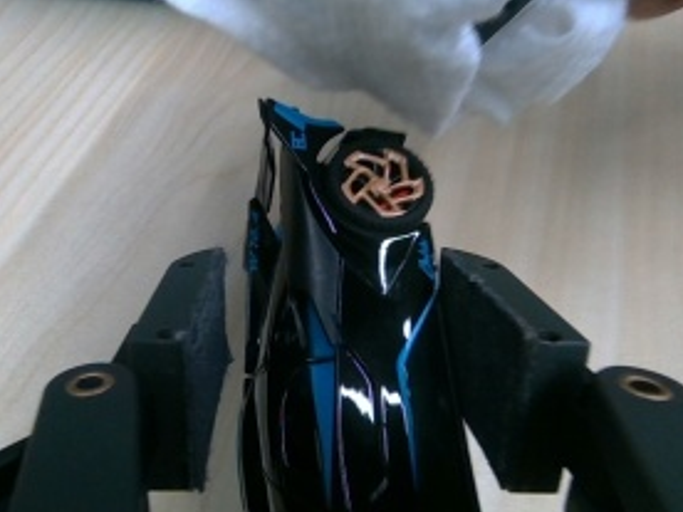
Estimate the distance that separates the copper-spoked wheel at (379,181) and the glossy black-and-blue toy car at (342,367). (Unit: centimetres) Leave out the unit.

3.2

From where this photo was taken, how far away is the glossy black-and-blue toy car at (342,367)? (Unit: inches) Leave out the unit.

3.2

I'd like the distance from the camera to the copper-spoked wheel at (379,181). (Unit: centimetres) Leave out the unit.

9.3

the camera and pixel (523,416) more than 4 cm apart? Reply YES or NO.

YES

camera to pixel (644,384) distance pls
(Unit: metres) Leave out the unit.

0.069

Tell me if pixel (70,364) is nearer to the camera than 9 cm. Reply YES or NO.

NO

